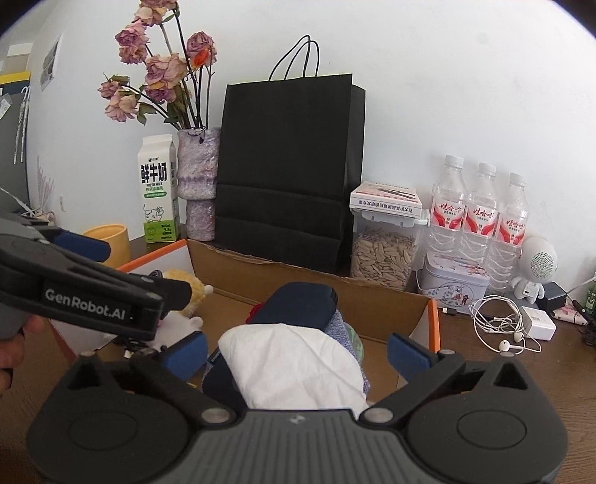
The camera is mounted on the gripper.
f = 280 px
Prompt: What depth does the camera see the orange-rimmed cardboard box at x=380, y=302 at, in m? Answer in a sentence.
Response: I'd estimate 0.284 meters.

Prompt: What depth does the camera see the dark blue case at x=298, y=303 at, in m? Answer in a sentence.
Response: I'd estimate 0.238 meters.

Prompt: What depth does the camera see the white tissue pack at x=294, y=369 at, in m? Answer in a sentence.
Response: I'd estimate 0.171 meters.

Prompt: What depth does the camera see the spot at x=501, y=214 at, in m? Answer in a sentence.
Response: I'd estimate 0.369 meters.

